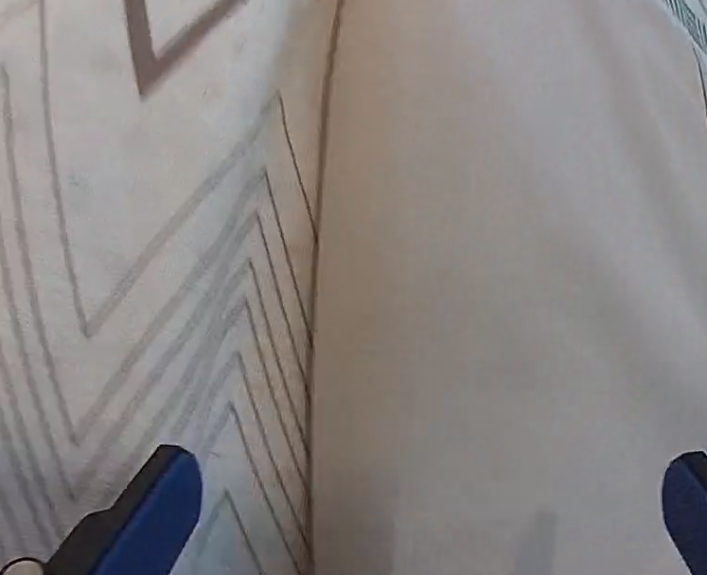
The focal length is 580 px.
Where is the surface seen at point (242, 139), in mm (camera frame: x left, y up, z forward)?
(30, 39, 149)

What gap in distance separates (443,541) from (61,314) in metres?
0.112

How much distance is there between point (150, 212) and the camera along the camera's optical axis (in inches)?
5.15

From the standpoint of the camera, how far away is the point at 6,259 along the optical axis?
0.356 ft

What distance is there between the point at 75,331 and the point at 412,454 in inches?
3.45

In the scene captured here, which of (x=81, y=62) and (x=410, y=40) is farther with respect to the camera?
(x=410, y=40)

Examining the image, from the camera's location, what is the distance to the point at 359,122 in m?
0.159

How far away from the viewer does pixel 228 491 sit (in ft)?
0.443

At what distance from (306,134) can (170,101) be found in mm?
43

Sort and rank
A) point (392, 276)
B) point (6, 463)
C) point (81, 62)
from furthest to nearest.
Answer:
point (392, 276) → point (81, 62) → point (6, 463)

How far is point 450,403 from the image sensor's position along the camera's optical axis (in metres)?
0.157

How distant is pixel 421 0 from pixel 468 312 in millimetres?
101

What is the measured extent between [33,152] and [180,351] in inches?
2.26

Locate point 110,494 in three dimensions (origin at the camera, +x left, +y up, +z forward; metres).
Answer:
(0.054, -0.045, 0.114)

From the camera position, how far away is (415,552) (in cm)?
14.1

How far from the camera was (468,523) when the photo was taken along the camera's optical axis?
0.501 ft

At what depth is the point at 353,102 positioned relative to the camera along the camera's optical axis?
0.528 feet

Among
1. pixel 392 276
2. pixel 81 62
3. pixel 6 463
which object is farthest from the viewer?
pixel 392 276

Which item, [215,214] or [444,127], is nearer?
[215,214]

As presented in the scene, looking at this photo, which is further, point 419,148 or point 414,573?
point 419,148

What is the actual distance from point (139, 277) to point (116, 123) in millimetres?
37

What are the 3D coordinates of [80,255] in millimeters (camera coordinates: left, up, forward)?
(61, 7, 119)

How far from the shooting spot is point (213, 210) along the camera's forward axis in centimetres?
14.2
